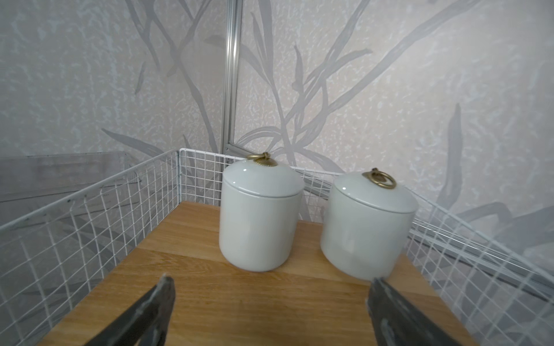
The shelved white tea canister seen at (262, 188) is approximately 7.1 cm in width.
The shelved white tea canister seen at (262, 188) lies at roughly 16.1 cm from the camera.
